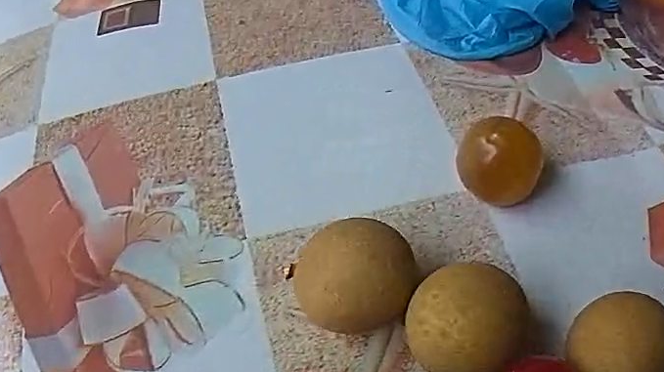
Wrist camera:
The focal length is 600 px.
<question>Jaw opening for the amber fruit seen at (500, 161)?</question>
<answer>about 0.9 in</answer>
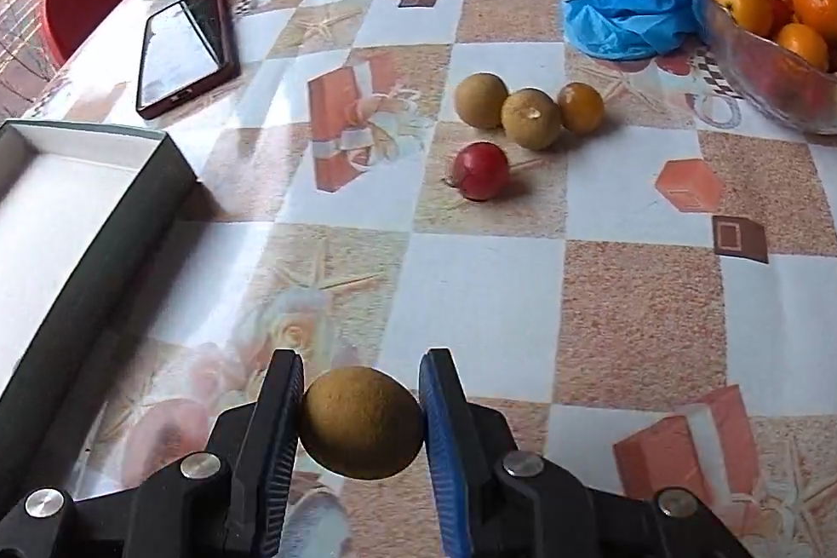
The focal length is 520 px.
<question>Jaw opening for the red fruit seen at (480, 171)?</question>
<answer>about 1.0 in</answer>
